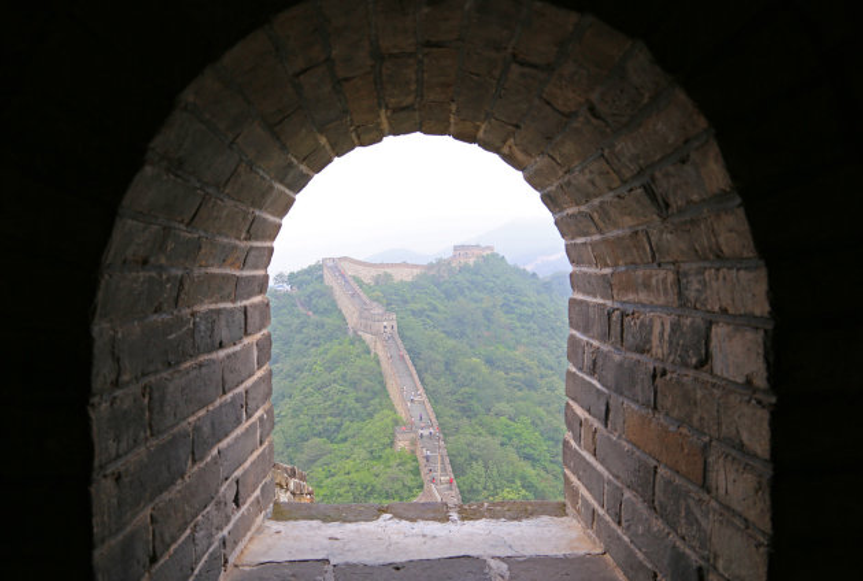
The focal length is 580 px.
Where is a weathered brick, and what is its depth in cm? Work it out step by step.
Position in the image: (704, 239)
Edges: (652, 243), (751, 235)
Size in the image = √((751 - 652)² + (243 - 235)²) = 99 px
True size ≈ 20.0 cm
Depth = focal length · true size / size in the image = 580 · 20.0 / 99 = 117.2 cm
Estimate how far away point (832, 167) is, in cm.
113.7
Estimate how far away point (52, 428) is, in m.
1.153
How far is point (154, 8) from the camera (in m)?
1.138
